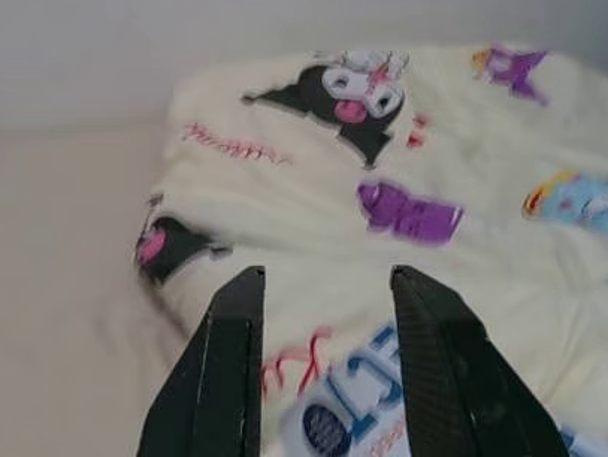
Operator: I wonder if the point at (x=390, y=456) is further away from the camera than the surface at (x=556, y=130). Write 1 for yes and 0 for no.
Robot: 0
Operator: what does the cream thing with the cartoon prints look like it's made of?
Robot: fabric
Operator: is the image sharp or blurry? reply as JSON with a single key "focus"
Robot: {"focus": "blurry"}
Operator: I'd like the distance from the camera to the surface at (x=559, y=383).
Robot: About 40.1 cm.
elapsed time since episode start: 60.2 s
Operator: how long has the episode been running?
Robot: 60.2 s
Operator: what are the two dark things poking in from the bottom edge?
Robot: gripper fingers
